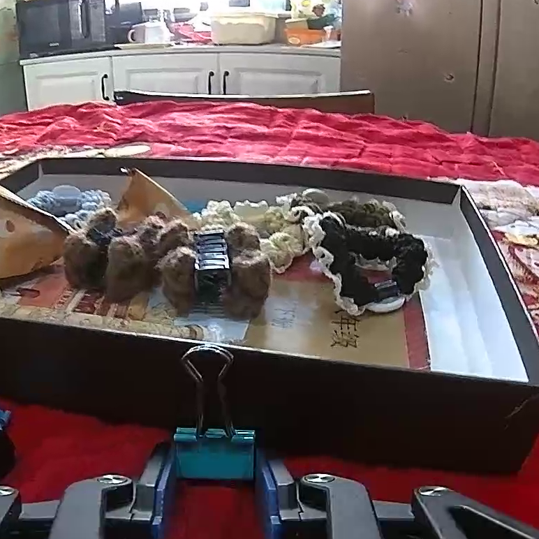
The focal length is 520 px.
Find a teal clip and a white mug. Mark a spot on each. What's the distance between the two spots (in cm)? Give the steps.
Teal clip: pixel (202, 452), depth ≈ 14.4 cm
White mug: pixel (148, 33), depth ≈ 185.6 cm
Offset across the image ≈ 126.5 cm
Depth offset = 185.6 - 14.4 = 171.2 cm
Distance = sqrt(offset across the image^2 + depth offset^2) = sqrt(126.5^2 + 171.2^2) = 212.9 cm
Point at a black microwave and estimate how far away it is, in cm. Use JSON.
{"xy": [70, 21], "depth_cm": 182.3}
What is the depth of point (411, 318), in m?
0.24
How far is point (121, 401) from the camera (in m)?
0.19
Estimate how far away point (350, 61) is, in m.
1.29
